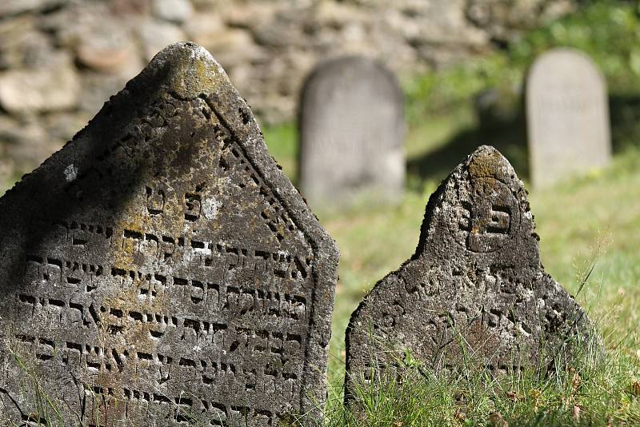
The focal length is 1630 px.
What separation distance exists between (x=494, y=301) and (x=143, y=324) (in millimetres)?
1207

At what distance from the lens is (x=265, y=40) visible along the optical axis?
24734 millimetres

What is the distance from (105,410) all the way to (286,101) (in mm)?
20069

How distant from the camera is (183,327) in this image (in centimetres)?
547

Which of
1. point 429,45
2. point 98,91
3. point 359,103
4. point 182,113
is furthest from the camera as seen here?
point 429,45

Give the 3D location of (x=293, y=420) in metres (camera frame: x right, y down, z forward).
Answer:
(-0.09, 0.69, 5.45)

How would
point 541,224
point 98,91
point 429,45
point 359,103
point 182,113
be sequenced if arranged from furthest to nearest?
point 429,45, point 98,91, point 359,103, point 541,224, point 182,113

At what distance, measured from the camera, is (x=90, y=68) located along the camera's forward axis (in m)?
21.7

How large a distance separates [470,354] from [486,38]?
21638 millimetres

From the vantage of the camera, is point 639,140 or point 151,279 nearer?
point 151,279

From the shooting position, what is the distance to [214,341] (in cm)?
546

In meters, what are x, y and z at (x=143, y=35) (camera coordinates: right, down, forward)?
(-2.45, -2.47, 22.55)

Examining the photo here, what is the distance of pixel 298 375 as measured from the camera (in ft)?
17.8

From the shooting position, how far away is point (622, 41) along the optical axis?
79.3 feet

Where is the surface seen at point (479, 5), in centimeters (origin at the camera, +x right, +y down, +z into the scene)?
(262, -342, 2670)

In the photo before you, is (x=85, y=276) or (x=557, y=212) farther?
(x=557, y=212)

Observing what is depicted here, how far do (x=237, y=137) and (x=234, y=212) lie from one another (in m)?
0.25

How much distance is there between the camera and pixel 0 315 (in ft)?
18.0

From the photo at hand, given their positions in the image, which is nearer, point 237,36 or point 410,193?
point 410,193

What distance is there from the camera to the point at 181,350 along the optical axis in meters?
5.48

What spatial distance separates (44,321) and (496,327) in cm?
155

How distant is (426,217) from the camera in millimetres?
5578

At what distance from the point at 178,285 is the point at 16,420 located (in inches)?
28.6
